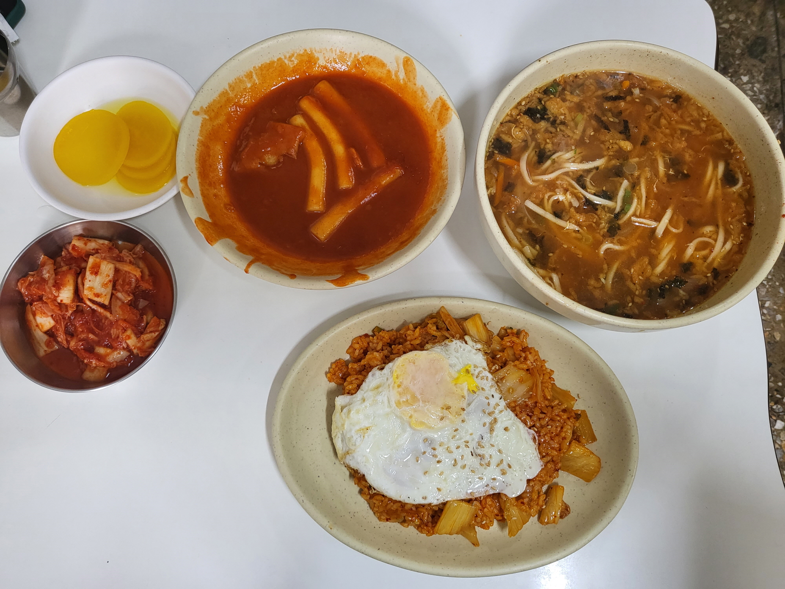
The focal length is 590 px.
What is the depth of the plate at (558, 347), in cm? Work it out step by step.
Edge pixels: (270, 436), (637, 436)
Real size ≈ 24.8 cm
Apparent size = 637 - 270 = 367 px
Depth = focal length * real size / apparent size = 590 * 24.8 / 367 = 39.9 cm
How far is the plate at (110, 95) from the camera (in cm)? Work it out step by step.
Edge pixels: (21, 124), (179, 124)
Real size ≈ 12.0 cm
Apparent size = 179 - 21 = 158 px
Depth = focal length * real size / apparent size = 590 * 12.0 / 158 = 44.8 cm
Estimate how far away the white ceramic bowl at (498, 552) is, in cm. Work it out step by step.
Edge pixels: (270, 436), (637, 436)
Real size ≈ 24.8 cm
Apparent size = 637 - 270 = 367 px
Depth = focal length * real size / apparent size = 590 * 24.8 / 367 = 39.9 cm
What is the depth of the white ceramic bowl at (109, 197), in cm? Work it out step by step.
Edge pixels: (22, 124), (179, 124)
Real size ≈ 12.0 cm
Apparent size = 179 - 22 = 157 px
Depth = focal length * real size / apparent size = 590 * 12.0 / 157 = 45.1 cm
